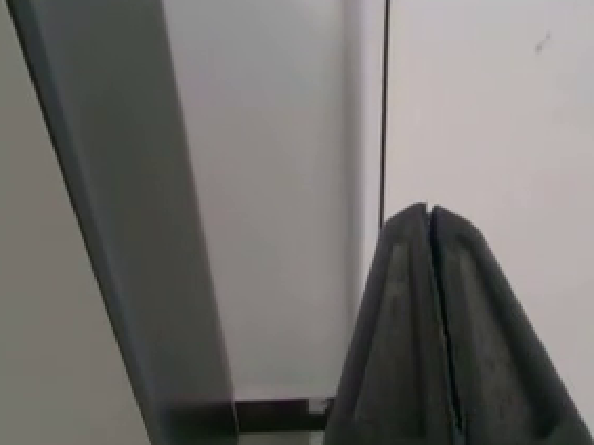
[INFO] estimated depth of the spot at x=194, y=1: 25.5in
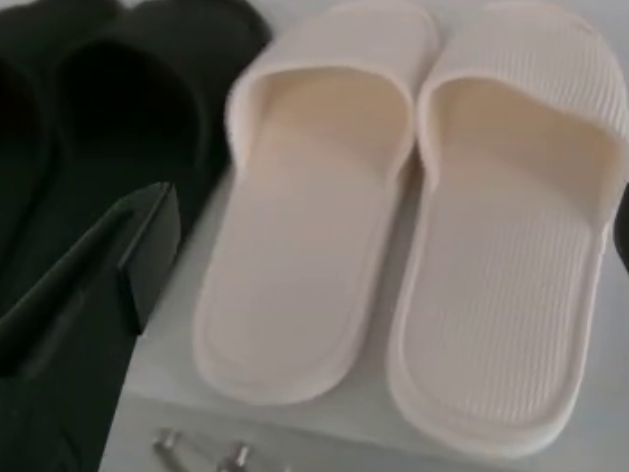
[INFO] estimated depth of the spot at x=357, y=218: 11.3in
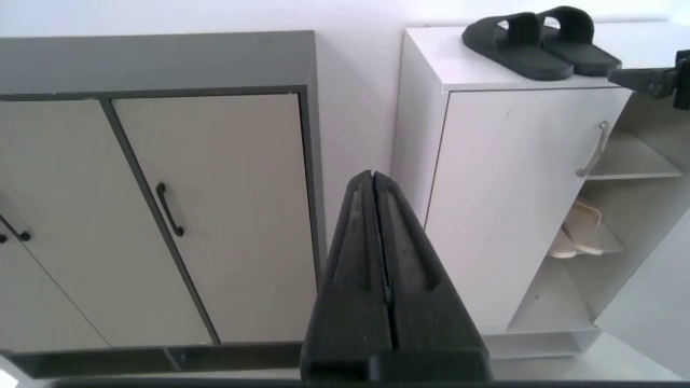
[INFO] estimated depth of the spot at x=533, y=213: 23.2in
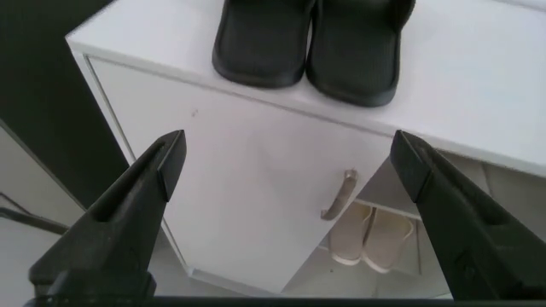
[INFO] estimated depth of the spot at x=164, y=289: 32.0in
